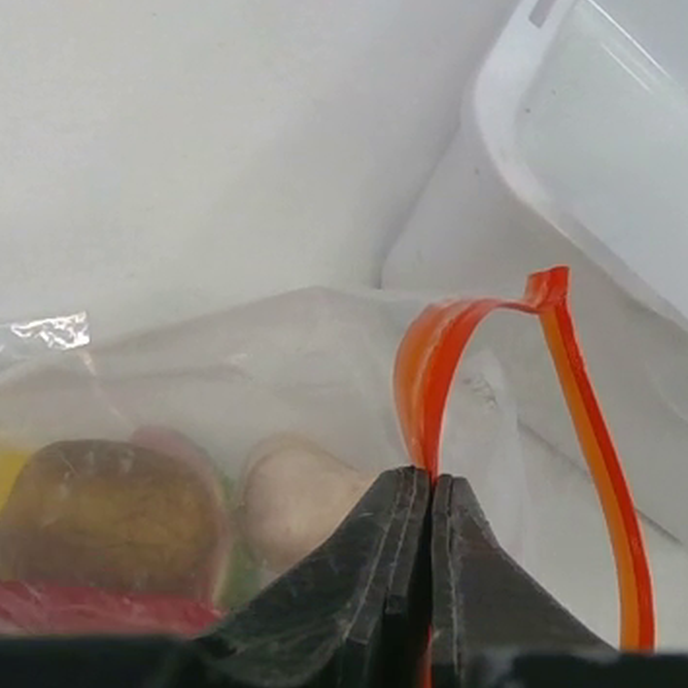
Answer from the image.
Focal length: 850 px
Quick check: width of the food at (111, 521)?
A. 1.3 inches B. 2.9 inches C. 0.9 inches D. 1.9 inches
B
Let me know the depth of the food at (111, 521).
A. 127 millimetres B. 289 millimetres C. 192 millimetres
B
